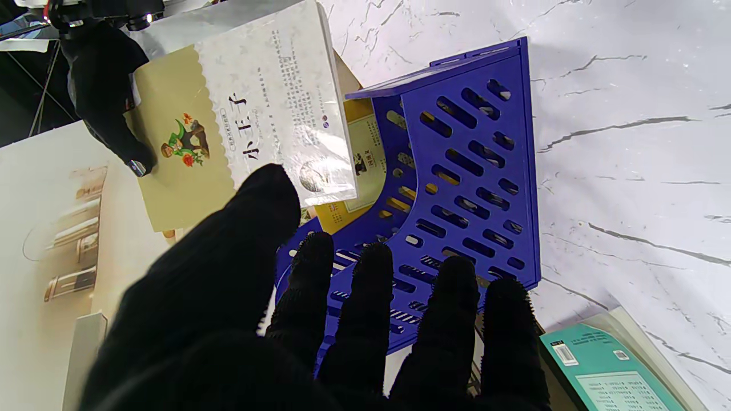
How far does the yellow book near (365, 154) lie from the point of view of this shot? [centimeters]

37.0 centimeters

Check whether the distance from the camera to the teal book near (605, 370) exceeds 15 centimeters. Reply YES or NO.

YES

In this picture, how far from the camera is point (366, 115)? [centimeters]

35.9 centimeters

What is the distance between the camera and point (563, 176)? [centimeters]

28.1 centimeters

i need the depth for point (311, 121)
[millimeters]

245 millimeters

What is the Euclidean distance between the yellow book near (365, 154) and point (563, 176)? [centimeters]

20.0 centimeters

